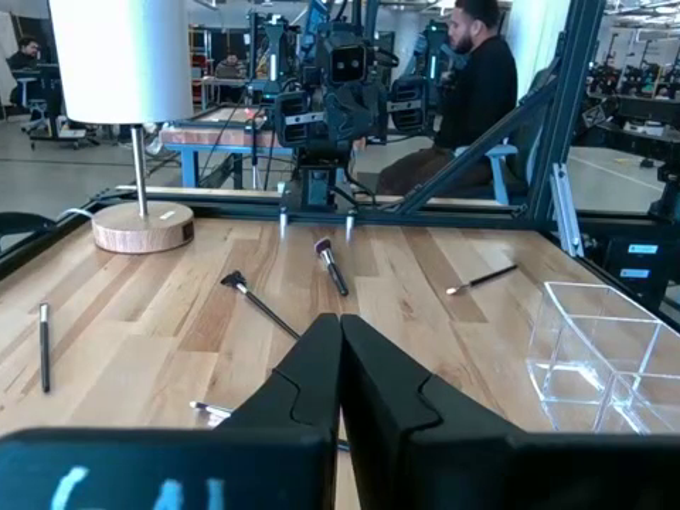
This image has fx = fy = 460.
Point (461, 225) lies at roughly 30.8 inches from the camera.
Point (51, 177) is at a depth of 142.5 inches.
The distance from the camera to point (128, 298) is 18.8 inches.
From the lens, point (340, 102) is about 21.0 inches away.
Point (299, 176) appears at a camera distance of 30.6 inches.
